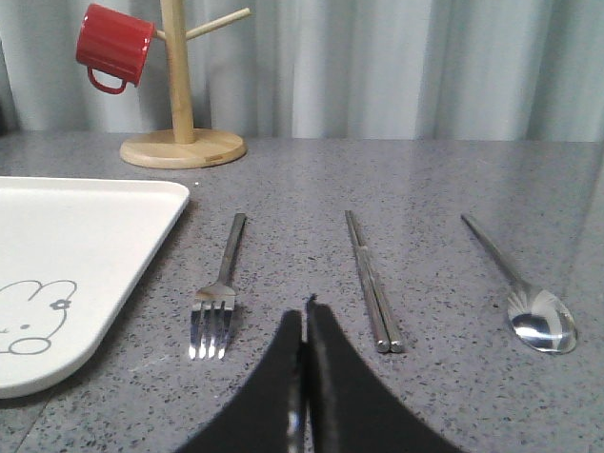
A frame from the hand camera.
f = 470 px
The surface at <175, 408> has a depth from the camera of 22 centimeters.
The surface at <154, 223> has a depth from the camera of 39 centimeters.
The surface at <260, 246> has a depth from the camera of 36 centimeters.
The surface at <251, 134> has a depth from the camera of 67 centimeters.
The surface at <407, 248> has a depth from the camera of 36 centimeters.
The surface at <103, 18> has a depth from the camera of 49 centimeters.
